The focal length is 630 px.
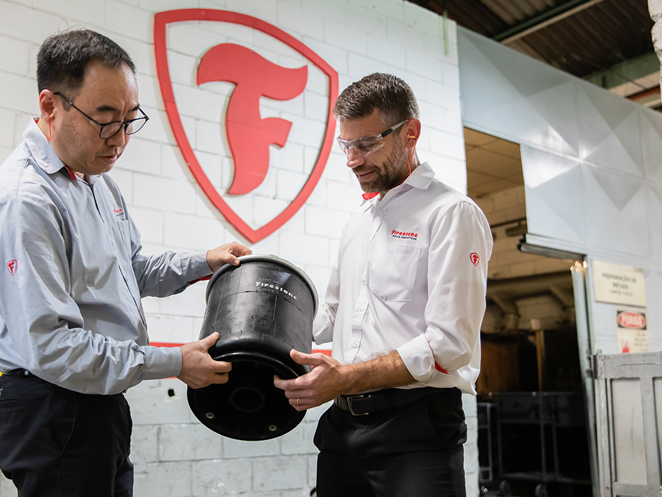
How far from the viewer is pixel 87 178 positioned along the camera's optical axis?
5.52 ft

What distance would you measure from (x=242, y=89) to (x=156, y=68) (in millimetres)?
517

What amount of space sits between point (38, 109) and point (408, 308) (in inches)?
87.0

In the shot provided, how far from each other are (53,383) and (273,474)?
90.3 inches

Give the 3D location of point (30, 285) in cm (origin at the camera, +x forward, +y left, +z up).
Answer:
(134, 65, -8)

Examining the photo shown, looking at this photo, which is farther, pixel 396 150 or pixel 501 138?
pixel 501 138

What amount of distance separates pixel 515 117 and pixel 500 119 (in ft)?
0.73

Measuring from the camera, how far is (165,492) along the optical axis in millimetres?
3111

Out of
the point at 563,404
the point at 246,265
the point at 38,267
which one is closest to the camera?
the point at 38,267

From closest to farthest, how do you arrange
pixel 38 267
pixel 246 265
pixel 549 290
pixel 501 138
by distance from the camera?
pixel 38 267, pixel 246 265, pixel 501 138, pixel 549 290

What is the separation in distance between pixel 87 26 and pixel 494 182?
19.6 ft

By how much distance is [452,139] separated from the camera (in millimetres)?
4629

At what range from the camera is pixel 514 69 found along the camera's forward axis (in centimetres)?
534

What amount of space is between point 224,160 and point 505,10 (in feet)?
13.5

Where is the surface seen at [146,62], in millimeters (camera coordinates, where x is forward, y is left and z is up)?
(3351, 999, 1002)

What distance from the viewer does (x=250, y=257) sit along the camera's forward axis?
5.74 ft

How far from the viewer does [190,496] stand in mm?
3188

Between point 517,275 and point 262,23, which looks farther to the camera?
point 517,275

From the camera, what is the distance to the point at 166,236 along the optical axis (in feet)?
10.8

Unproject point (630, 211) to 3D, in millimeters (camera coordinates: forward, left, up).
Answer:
(6365, -3014, 374)

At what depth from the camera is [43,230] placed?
140 centimetres

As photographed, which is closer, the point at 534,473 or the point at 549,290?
the point at 534,473

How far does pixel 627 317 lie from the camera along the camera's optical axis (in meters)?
6.01
